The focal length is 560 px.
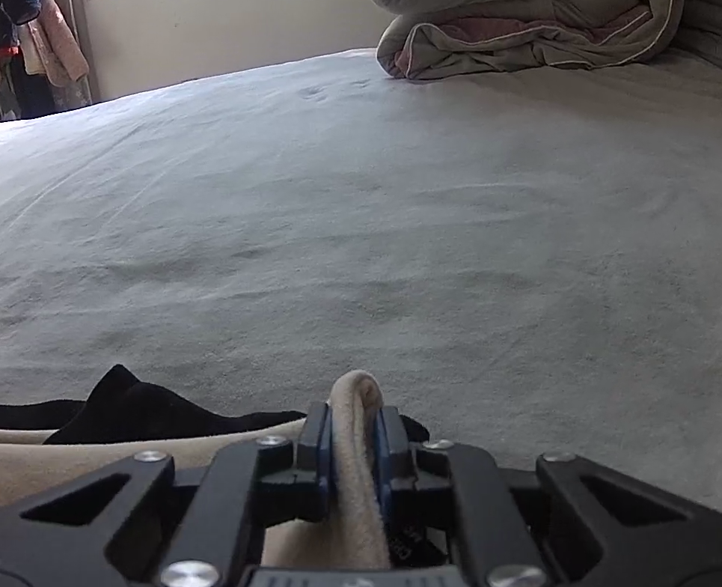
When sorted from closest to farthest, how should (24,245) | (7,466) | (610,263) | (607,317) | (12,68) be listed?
(7,466), (607,317), (610,263), (24,245), (12,68)

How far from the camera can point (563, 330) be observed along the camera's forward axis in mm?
228

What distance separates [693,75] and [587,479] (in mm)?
705

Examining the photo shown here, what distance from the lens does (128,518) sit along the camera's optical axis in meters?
0.065

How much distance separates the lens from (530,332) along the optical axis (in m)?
0.232

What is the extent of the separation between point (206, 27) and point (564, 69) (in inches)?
78.20

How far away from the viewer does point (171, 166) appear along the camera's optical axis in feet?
1.914

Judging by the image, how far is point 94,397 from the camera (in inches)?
7.48

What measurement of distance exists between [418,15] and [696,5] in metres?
0.469

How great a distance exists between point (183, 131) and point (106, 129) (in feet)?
1.049

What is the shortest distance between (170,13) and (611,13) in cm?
210.9

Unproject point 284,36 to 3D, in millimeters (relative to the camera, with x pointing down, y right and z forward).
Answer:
(-1117, -330, 2220)

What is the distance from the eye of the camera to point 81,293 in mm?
343

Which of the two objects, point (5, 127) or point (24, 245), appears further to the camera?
point (5, 127)

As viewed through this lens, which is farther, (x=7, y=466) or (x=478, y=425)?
(x=478, y=425)

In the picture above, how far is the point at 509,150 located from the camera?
433 mm

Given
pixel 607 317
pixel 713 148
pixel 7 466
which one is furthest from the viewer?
pixel 713 148

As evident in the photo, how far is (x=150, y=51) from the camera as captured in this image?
7.445ft

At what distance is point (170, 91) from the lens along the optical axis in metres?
1.242

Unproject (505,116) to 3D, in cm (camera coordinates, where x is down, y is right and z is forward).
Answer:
(-17.9, 14.7, 53.2)

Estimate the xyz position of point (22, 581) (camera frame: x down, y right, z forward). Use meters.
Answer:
(0.034, -0.039, 0.049)

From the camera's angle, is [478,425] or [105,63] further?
[105,63]

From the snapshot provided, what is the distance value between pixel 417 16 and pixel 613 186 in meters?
0.566
